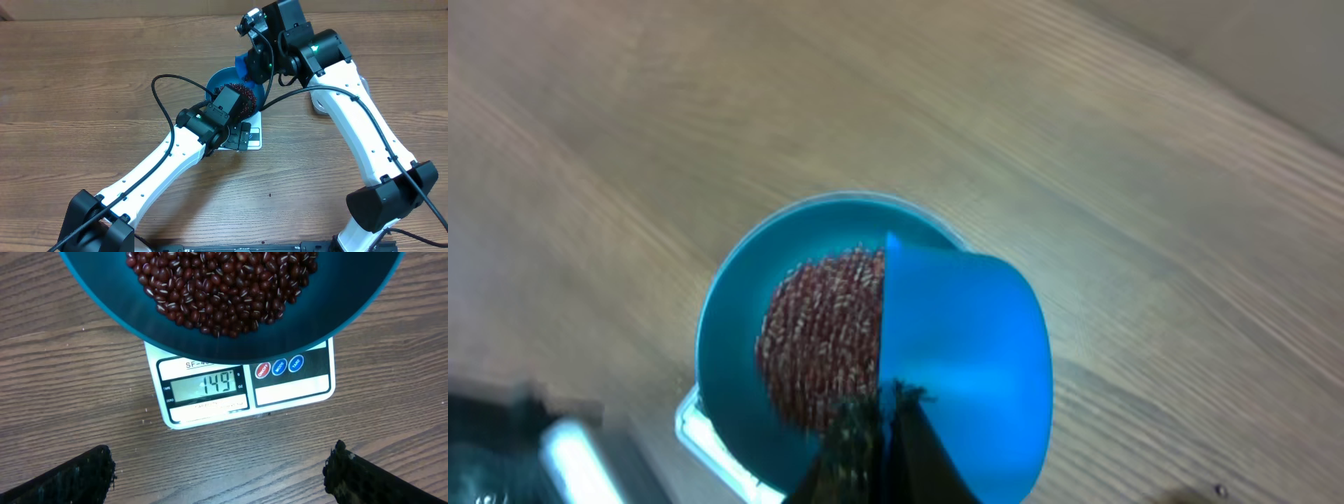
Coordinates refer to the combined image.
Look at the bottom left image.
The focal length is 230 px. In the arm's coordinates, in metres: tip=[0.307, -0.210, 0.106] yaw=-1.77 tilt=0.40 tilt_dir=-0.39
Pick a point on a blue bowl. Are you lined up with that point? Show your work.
Blue bowl: at (140, 318)
Spot straight below the gripper: (214, 410)
Error right in the image ≈ -0.040 m
Error up in the image ≈ 0.062 m
Image right, in the arm's axes = (cos(yaw), sin(yaw)) = (cos(-1.77), sin(-1.77)) = (-0.198, -0.980)
Image up, in the arm's axes = (-sin(yaw), cos(yaw)) = (0.980, -0.198)
Move = error right * image right + error up * image up = -0.040 * (-0.198, -0.980) + 0.062 * (0.980, -0.198) = (0.069, 0.027) m
Goal = tip + move = (0.307, -0.210) + (0.069, 0.027) = (0.376, -0.183) m
Distance to move = sqrt(0.069^2 + 0.027^2) = 0.074 m
Lined up (within 0.02 m)? 0.074 >= 0.02, so no
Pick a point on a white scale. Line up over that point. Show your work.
White scale: at (294, 389)
Spot straight below the gripper: (214, 410)
Error right in the image ≈ 0.069 m
Error up in the image ≈ 0.019 m
Image right, in the arm's axes = (cos(yaw), sin(yaw)) = (cos(-1.77), sin(-1.77)) = (-0.198, -0.980)
Image up, in the arm's axes = (-sin(yaw), cos(yaw)) = (0.980, -0.198)
Move = error right * image right + error up * image up = 0.069 * (-0.198, -0.980) + 0.019 * (0.980, -0.198) = (0.005, -0.071) m
Goal = tip + move = (0.307, -0.210) + (0.005, -0.071) = (0.312, -0.281) m
Distance to move = sqrt(0.005^2 + (-0.071)^2) = 0.071 m
Lined up already (within 0.02 m)? 0.071 >= 0.02, so no
